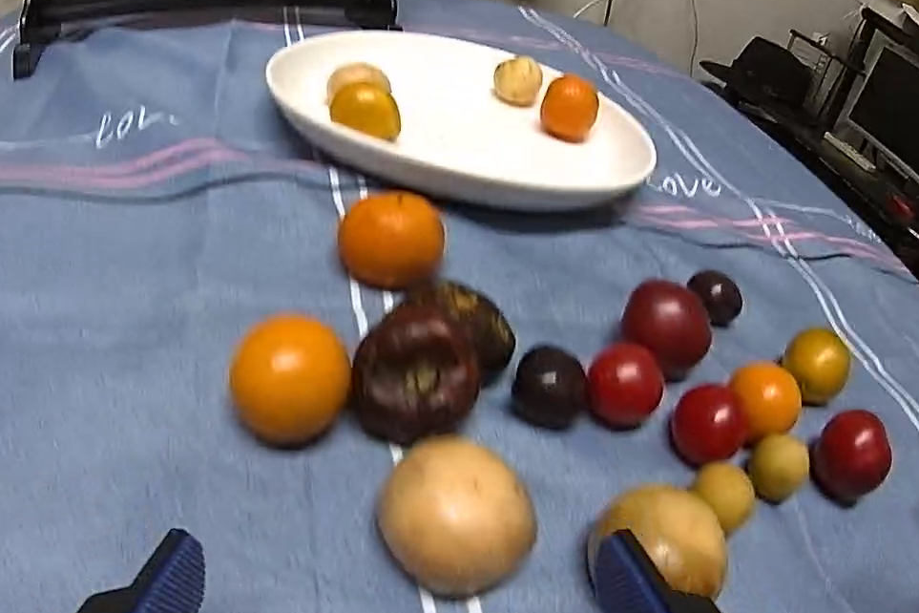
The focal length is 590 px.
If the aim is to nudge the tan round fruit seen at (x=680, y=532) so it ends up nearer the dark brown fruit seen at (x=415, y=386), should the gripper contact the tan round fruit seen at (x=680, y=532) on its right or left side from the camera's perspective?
Right.

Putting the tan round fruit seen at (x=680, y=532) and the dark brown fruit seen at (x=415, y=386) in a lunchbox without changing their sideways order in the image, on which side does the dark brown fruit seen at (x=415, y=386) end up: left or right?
Left.

